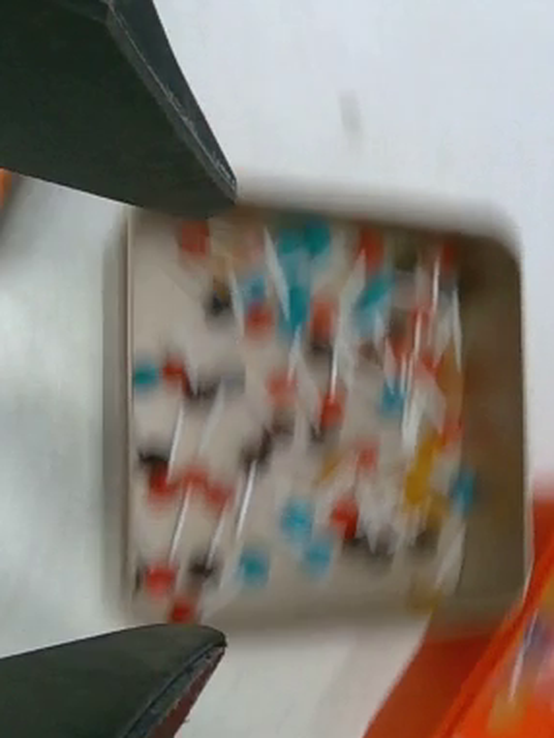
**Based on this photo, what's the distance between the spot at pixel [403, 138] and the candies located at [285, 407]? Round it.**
16 centimeters.

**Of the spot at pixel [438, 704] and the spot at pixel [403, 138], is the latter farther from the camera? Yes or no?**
Yes.

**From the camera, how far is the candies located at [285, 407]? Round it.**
36 centimeters.

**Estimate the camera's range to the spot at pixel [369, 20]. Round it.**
41 centimeters.

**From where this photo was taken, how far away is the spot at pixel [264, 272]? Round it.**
36 centimeters.

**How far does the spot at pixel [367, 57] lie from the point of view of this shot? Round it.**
41 centimeters.

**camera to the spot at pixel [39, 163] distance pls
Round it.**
13 centimeters.

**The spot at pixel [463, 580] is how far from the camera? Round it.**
36 centimeters.

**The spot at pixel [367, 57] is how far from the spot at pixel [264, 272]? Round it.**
14 centimeters.

